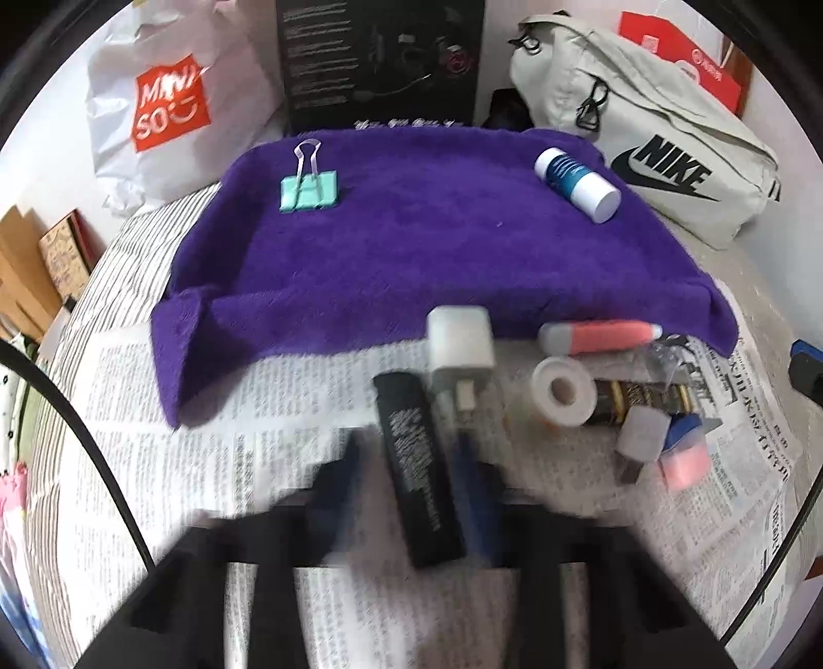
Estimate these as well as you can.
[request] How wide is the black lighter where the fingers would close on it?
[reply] 2.0 cm
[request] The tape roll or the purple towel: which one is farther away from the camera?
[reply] The purple towel
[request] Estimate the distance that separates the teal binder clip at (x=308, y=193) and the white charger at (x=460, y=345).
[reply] 16.7 cm
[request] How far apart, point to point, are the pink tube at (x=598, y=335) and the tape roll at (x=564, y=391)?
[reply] 5.3 cm
